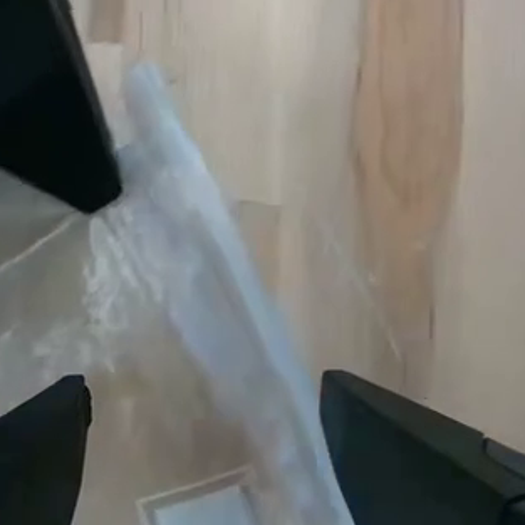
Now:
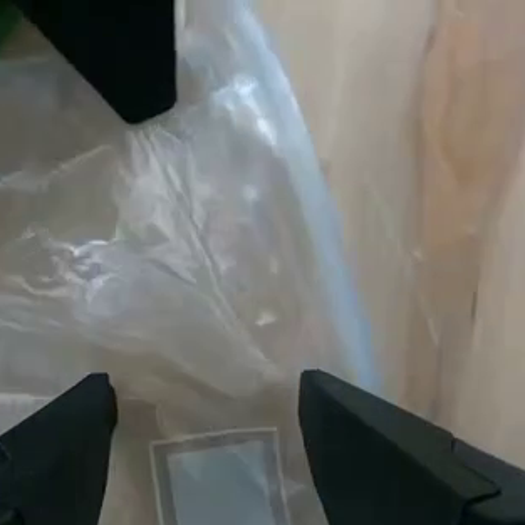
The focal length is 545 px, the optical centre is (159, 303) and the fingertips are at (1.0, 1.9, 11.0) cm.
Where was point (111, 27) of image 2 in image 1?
[49, 147]
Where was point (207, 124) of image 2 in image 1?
[150, 204]
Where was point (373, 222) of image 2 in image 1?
[323, 255]
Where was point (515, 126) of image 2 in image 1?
[451, 142]
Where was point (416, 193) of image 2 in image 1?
[363, 220]
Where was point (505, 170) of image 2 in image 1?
[447, 183]
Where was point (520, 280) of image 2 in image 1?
[475, 284]
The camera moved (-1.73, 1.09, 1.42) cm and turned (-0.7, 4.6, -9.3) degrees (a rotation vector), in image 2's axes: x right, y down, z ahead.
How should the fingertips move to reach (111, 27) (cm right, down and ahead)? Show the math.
Same point in image 1: (49, 147)
Lens distortion: small
With the camera's turn undone = (49, 147) rotated by (0.7, -4.6, 9.3) degrees = (30, 117)
Shift in y = 117 - 27 = 90 px
Pixels from centre = 117 - 303 = -186 px
Depth = (focal length × move down - pixels from centre × move ahead) / shift = (545 × 1.09 - (-186) × 1.42) / 90 = (594.05 - (-264.12)) / 90 = 858.17 / 90 = 9.5 cm
Right of the camera = (x - centre x) × depth / focal length = (111 - 159) × 9.5 / 545 = -0.8 cm
Down from the camera = (y - centre y) × depth / focal length = (27 - 303) × 9.5 / 545 = -4.8 cm
Offset = (right, down, depth) - fingertips = (-0.8, -4.8, 9.5) - (1.0, 1.9, 11.0) = (-1.8, -6.7, -1.5) cm
Between the fingers? no
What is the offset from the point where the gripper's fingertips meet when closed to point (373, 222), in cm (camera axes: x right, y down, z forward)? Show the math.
Same point in image 1: (323, 255)
Lens distortion: small
With the camera's turn undone = (323, 255) rotated by (0.7, -4.6, 9.3) degrees = (283, 272)
Shift in x = 283 - 373 = -90 px
Pixels from centre = 283 - 159 = 124 px
Depth = (focal length × move right - pixels from centre × move ahead) / shift = (545 × (-1.73) - 124 × 1.42) / (-90) = (-942.85 - 176.08) / (-90) = -1118.93 / (-90) = 12.4 cm
Right of the camera = (x - centre x) × depth / focal length = (373 - 159) × 12.4 / 545 = 4.9 cm
Down from the camera = (y - centre y) × depth / focal length = (222 - 303) × 12.4 / 545 = -1.8 cm
Offset = (right, down, depth) - fingertips = (4.9, -1.8, 12.4) - (1.0, 1.9, 11.0) = (3.9, -3.7, 1.4) cm
Between the fingers? no
